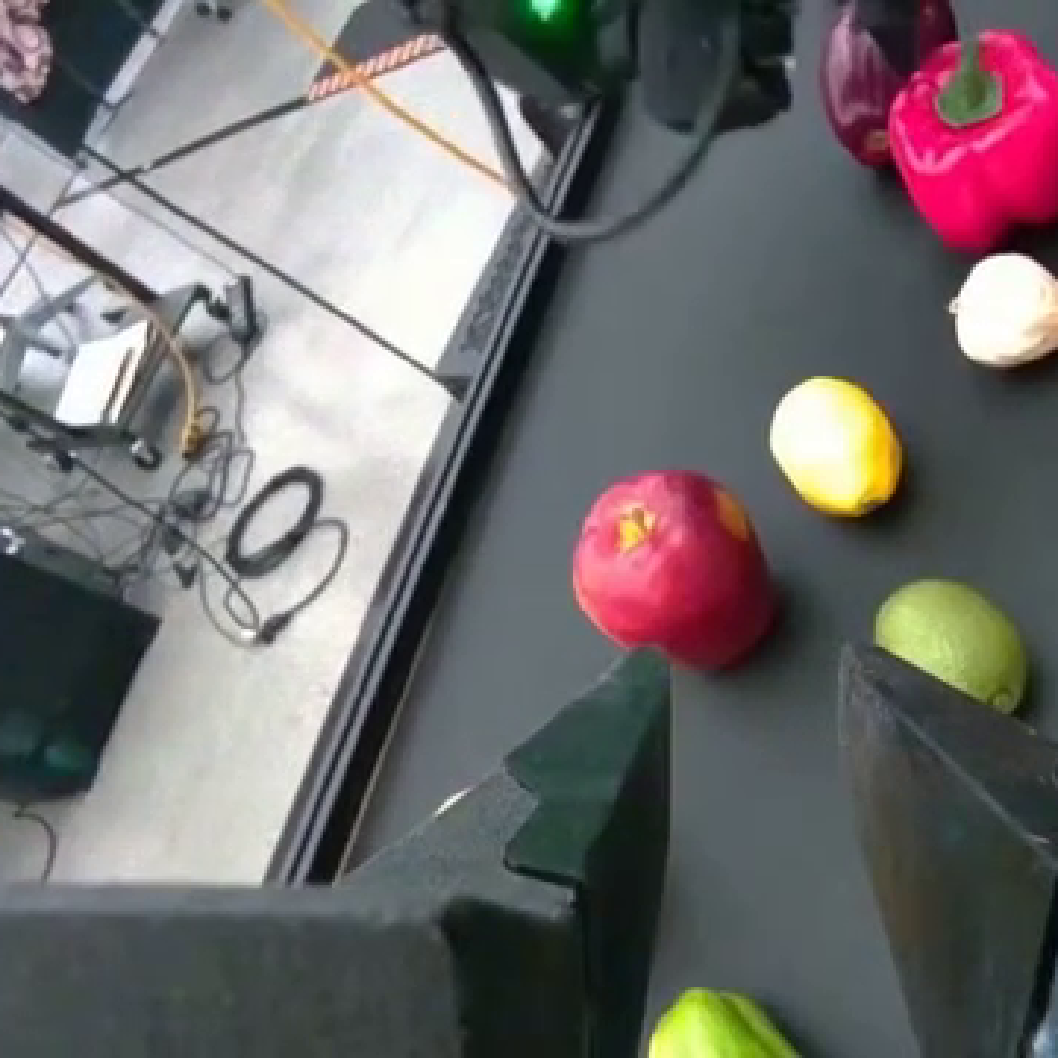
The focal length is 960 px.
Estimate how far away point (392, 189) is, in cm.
278.7
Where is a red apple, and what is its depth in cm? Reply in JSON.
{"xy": [674, 574], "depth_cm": 36.0}
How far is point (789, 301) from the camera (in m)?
0.499
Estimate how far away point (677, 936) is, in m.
0.376
